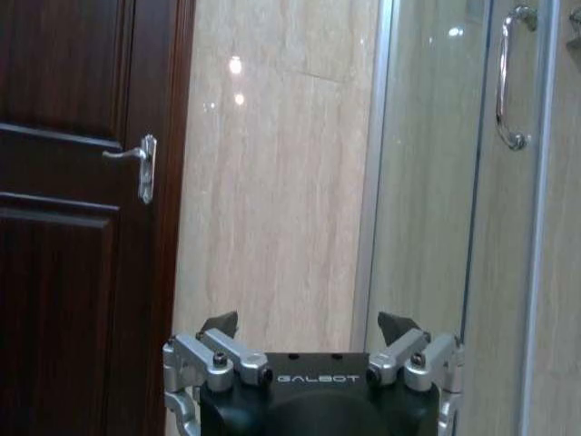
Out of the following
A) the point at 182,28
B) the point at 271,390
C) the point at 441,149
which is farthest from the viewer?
the point at 182,28

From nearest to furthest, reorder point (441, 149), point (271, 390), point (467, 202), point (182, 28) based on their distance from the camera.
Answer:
point (271, 390)
point (467, 202)
point (441, 149)
point (182, 28)

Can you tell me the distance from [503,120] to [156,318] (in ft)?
2.763

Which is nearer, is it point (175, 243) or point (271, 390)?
point (271, 390)

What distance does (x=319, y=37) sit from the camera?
877 millimetres

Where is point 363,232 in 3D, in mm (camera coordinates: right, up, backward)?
(214, -28, -915)

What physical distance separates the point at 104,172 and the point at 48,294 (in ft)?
1.028

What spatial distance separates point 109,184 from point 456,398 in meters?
0.969

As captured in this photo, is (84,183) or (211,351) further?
(84,183)

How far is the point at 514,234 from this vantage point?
468 mm

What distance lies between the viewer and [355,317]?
0.912 metres

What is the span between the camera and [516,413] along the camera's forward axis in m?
0.449

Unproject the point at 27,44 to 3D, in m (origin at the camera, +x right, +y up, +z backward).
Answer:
(-0.756, 0.374, -0.820)

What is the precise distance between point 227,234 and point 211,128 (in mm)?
229

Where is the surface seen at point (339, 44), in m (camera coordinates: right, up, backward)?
(0.134, 0.404, -0.890)

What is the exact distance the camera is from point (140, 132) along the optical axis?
2.884 ft

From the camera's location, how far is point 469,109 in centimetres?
55.2

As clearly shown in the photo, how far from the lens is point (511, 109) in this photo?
0.478 meters

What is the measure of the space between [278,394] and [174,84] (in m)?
0.799

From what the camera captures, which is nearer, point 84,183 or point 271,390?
point 271,390

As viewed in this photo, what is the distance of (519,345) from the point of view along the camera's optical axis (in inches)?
17.78

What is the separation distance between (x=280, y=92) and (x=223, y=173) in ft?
0.798

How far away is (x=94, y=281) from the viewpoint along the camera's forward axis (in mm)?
867
